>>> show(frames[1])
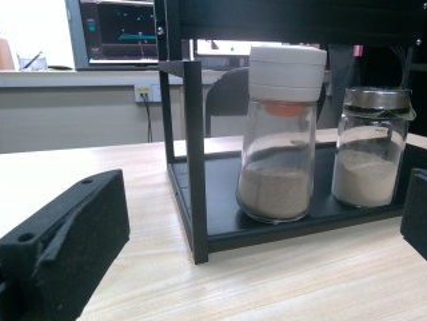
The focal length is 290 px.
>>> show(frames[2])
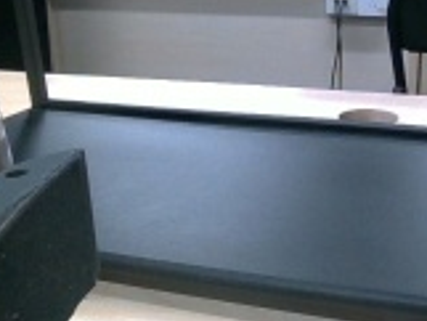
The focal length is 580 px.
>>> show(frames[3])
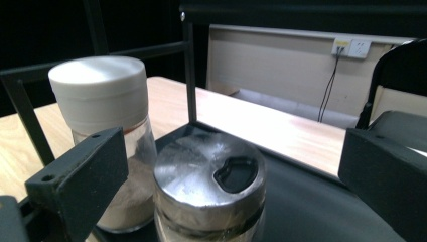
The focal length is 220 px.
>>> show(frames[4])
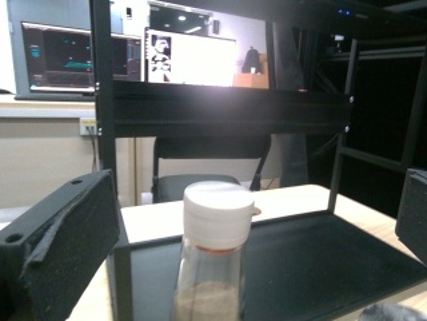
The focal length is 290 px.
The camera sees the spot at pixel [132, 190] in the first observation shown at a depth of 41.0 centimetres.
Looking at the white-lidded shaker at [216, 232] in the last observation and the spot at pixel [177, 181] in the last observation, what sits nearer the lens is the white-lidded shaker at [216, 232] in the last observation.
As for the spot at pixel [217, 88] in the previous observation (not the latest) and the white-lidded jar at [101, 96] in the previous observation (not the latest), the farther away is the spot at pixel [217, 88] in the previous observation (not the latest).
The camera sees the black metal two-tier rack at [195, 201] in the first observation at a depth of 24.0 centimetres.
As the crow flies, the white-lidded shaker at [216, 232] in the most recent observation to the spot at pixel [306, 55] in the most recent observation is 162.4 centimetres.
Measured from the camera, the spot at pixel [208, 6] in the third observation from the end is 181.4 centimetres away.
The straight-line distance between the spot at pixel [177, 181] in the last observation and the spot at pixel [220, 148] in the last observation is 37.0 centimetres.
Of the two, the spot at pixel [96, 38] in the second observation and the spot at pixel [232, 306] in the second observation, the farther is the spot at pixel [96, 38] in the second observation.
